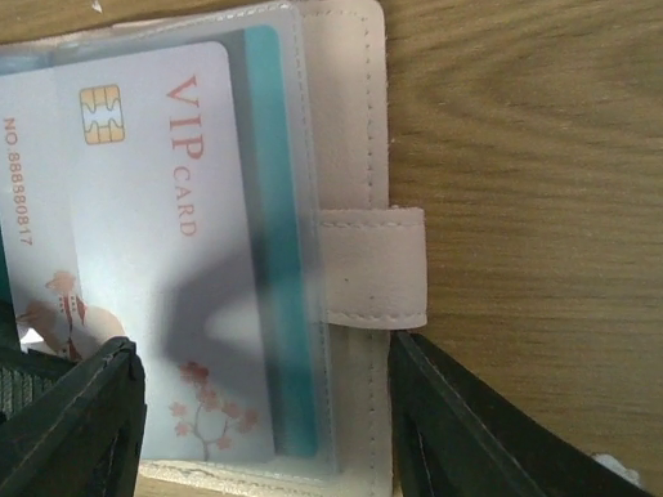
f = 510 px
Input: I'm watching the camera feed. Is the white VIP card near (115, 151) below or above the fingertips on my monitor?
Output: above
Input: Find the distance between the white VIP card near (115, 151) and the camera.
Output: approx. 10.1 cm
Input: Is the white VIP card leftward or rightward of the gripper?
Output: left
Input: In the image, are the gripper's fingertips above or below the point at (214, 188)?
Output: below
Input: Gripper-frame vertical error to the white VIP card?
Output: 3.5 cm up
